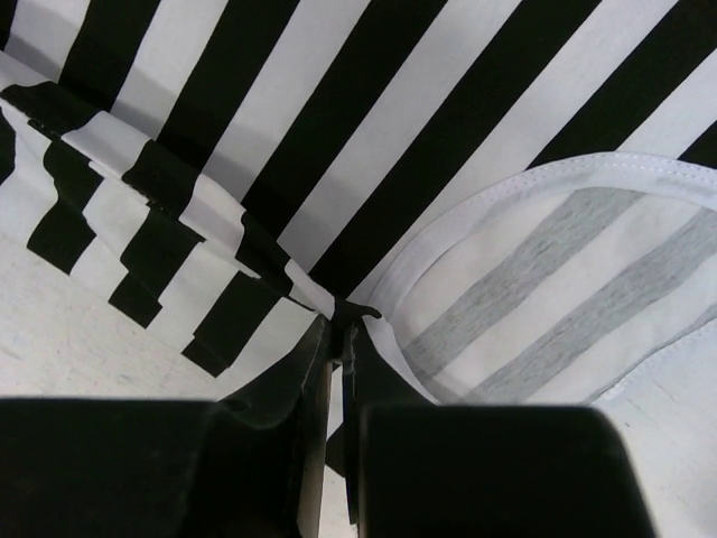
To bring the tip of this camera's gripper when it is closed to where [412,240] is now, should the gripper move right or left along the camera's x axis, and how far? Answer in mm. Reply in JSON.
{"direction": "right", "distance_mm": 28}

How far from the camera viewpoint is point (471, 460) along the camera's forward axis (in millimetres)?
30

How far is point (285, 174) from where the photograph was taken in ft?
0.55

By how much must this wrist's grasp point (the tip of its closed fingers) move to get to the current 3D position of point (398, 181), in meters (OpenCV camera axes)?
(0.021, -0.052, 0.017)

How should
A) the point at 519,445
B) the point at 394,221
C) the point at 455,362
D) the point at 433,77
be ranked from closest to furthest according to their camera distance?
the point at 519,445, the point at 433,77, the point at 394,221, the point at 455,362

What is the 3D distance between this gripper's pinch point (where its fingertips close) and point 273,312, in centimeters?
5.2

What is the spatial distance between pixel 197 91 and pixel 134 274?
0.269 feet

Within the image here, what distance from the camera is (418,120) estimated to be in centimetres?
15.7

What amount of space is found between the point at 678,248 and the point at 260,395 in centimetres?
17.0

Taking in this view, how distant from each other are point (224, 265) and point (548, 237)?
0.13 meters

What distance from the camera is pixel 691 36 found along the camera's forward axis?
0.14 metres

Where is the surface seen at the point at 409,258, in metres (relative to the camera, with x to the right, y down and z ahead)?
(0.021, -0.007, 0.179)

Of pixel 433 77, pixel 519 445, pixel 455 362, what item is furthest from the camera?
pixel 455 362

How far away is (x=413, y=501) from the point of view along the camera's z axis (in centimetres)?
2.9

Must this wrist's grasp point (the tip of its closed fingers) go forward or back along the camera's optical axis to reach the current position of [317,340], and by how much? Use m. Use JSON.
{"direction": "back", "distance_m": 0.035}

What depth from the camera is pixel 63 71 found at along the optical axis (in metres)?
0.16

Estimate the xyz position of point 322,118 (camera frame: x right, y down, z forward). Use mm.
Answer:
(-13, -57, 159)

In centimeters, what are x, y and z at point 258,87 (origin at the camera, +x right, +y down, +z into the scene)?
(-3.6, -6.7, 15.7)

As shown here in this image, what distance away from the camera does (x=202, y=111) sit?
6.35 inches

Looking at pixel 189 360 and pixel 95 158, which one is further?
pixel 189 360

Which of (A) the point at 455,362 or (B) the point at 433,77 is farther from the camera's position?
(A) the point at 455,362

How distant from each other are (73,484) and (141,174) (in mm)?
152

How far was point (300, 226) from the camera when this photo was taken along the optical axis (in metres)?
0.18

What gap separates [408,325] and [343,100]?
3.78 inches

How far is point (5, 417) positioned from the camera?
3.2 cm

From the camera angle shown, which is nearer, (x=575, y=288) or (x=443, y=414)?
(x=443, y=414)
